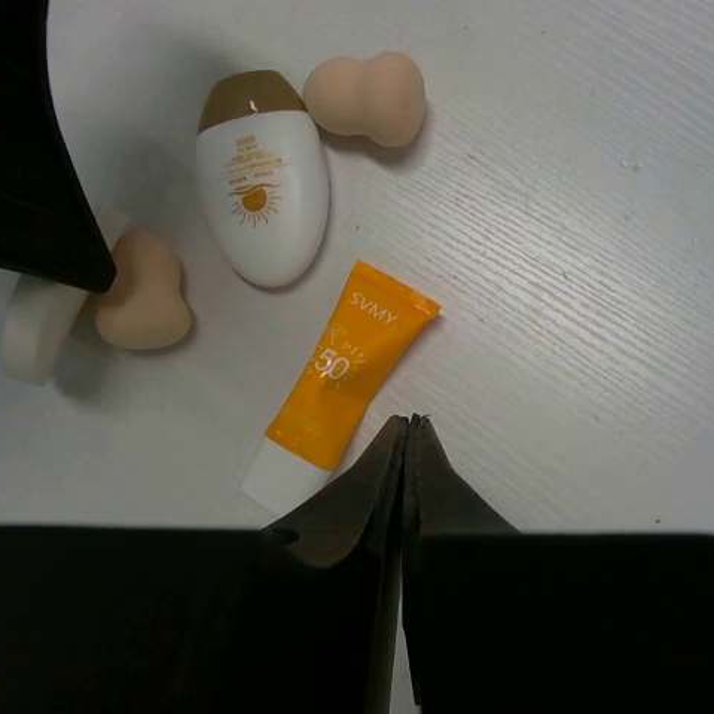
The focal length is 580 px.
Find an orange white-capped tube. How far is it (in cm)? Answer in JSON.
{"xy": [380, 316], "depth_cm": 25.5}
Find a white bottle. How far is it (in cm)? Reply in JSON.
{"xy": [261, 159], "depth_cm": 26.1}
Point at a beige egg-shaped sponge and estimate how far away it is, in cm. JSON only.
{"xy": [142, 313], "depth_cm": 25.8}
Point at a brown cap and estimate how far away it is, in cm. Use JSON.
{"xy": [250, 92], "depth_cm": 26.6}
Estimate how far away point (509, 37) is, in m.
0.273
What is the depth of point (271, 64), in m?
0.290
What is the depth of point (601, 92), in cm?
26.5
